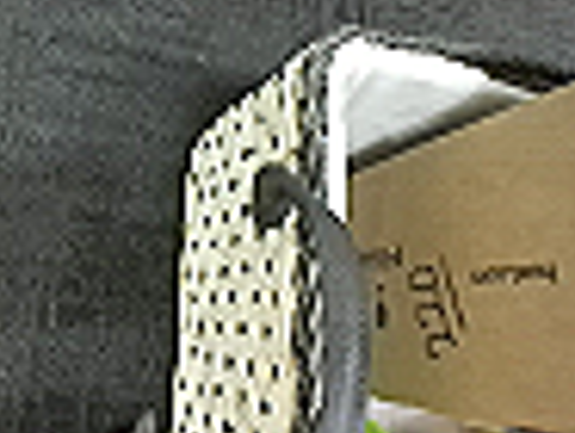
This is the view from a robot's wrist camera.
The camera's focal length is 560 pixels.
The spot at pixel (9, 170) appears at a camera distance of 33.4 cm.
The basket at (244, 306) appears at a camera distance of 28.0 cm.
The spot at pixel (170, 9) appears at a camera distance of 40.7 cm.
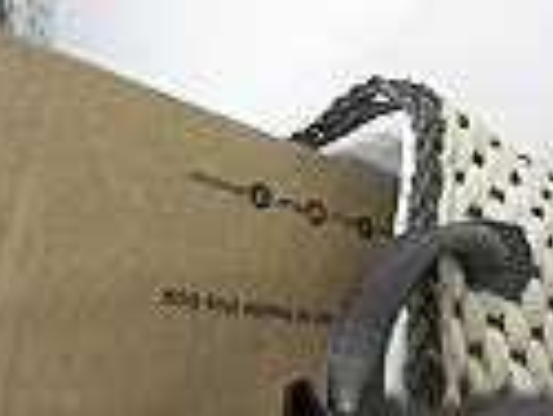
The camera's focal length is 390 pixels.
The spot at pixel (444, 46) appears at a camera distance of 47.7 cm.
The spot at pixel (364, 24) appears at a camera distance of 51.9 cm.
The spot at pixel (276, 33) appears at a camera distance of 61.5 cm.
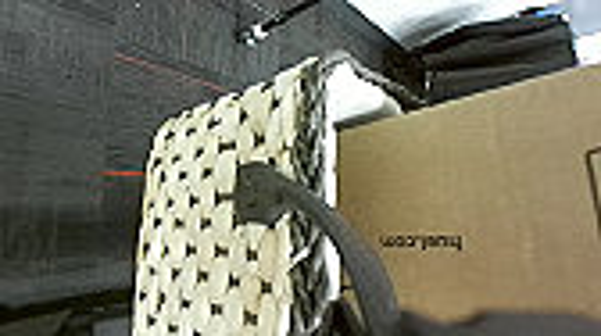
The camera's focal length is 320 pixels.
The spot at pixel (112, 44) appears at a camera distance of 67.0 cm.
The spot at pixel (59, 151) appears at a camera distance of 58.8 cm.
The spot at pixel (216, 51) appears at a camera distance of 86.8 cm.
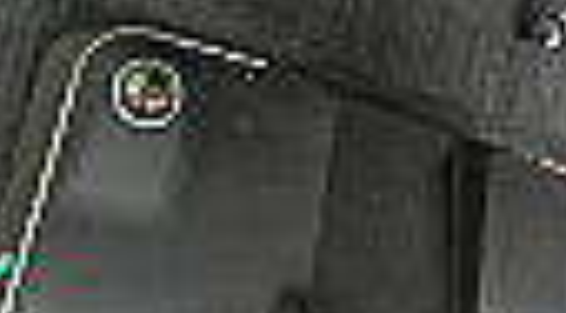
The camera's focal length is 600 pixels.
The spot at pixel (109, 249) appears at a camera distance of 45.5 cm.
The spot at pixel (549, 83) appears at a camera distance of 103.0 cm.
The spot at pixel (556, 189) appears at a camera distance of 66.5 cm.
